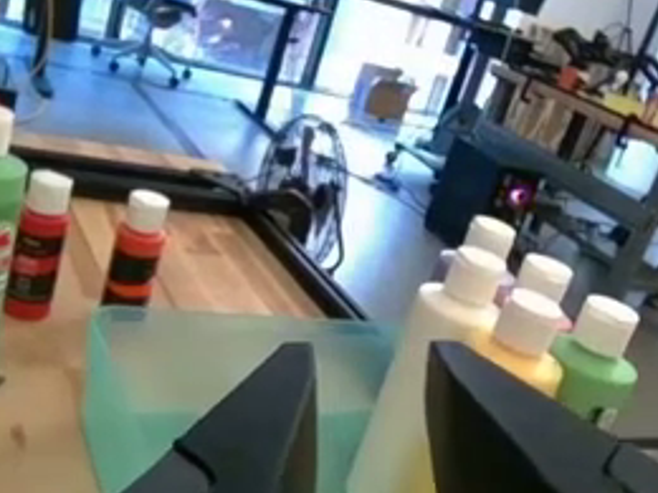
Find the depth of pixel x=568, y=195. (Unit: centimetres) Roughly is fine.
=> Somewhere near 375 centimetres.
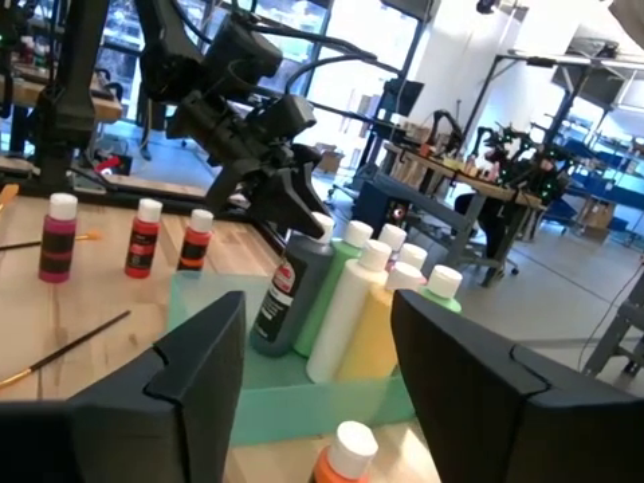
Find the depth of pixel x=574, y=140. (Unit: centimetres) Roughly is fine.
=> Somewhere near 542 centimetres.
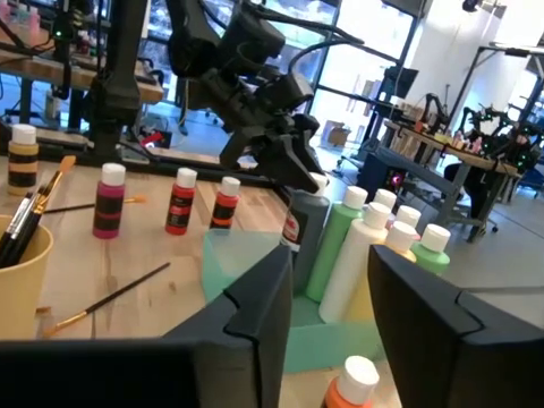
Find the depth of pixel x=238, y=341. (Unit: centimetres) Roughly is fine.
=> Somewhere near 6 centimetres.
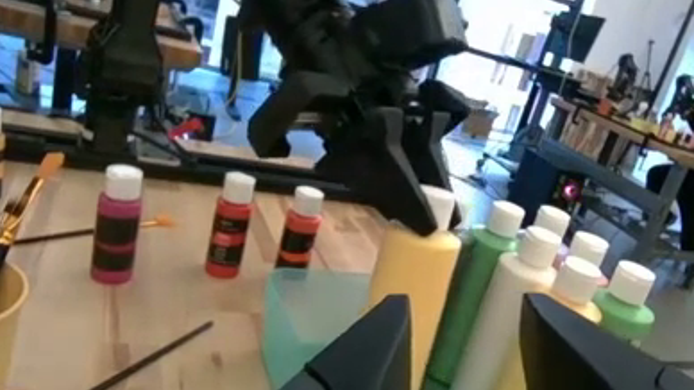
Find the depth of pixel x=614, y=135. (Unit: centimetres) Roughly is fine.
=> Somewhere near 344 centimetres.
